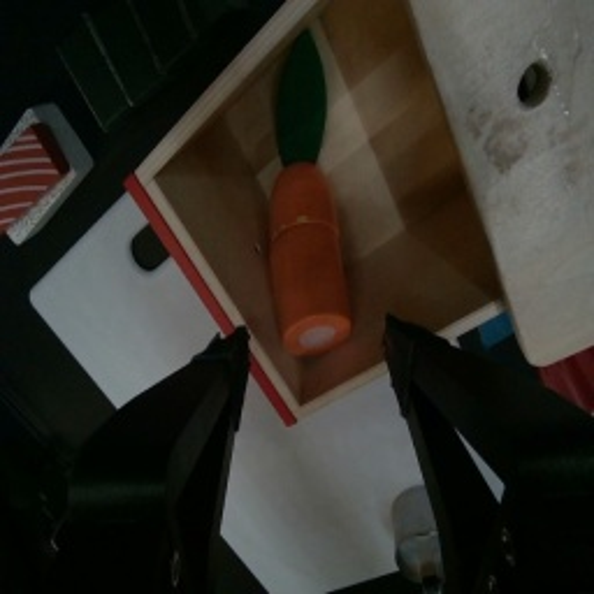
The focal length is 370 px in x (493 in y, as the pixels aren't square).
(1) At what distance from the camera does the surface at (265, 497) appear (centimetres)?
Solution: 35.5
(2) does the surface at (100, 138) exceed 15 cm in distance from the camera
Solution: Yes
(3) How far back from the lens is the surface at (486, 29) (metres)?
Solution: 0.101
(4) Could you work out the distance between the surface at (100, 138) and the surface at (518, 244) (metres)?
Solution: 0.243
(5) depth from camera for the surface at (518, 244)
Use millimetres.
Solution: 122
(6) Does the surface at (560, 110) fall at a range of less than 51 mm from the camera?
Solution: No
